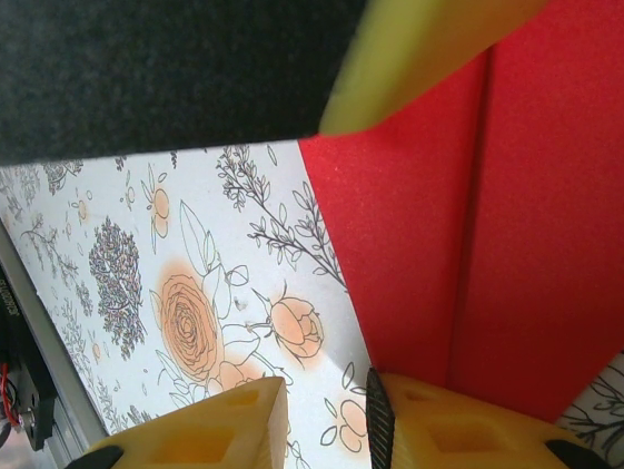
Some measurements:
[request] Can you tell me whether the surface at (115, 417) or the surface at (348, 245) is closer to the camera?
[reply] Going with the surface at (348, 245).
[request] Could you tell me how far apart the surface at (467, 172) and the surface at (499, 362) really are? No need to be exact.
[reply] Best guess: 33 millimetres.
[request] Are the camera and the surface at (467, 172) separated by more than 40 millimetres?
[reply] yes
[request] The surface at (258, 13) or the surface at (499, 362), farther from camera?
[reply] It would be the surface at (499, 362).
